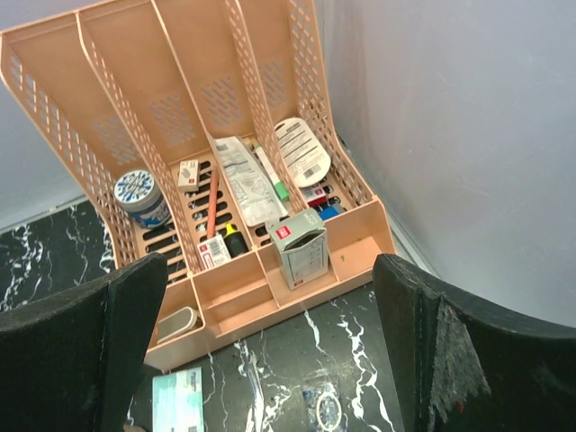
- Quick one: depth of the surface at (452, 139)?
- 35.7 centimeters.
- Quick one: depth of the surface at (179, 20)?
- 42.4 centimeters.
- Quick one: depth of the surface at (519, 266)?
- 33.4 centimeters.
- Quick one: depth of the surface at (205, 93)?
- 51.9 centimeters.
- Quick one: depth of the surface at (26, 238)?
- 56.5 centimeters.
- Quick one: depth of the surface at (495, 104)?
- 29.0 centimeters.
